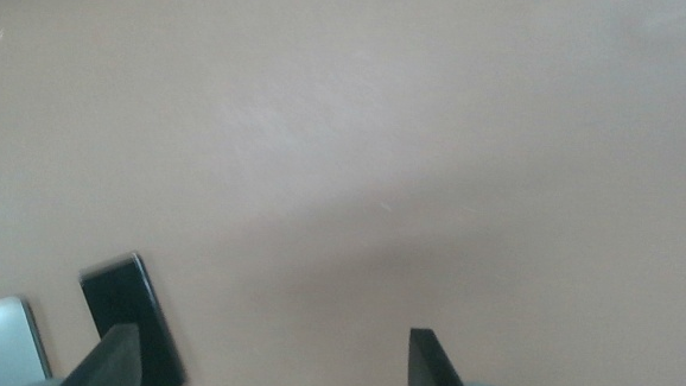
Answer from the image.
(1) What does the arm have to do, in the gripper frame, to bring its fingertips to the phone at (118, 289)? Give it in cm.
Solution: Left: 19.8 centimeters, down: 11.0 centimeters, forward: 33.4 centimeters
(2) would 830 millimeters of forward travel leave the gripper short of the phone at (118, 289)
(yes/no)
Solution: No
